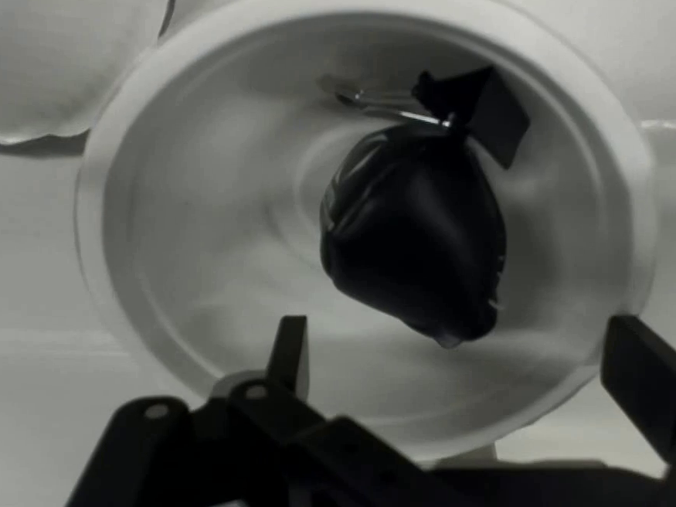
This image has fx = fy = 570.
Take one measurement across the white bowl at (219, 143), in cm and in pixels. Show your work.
Physical size ≈ 15.8 cm
Edge pixels: (90, 136), (651, 276)
Size in pixels = sqrt((651 - 90)^2 + (276 - 136)^2) = 578 px
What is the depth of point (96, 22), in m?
0.153
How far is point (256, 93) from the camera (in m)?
0.164
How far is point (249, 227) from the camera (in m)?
0.200
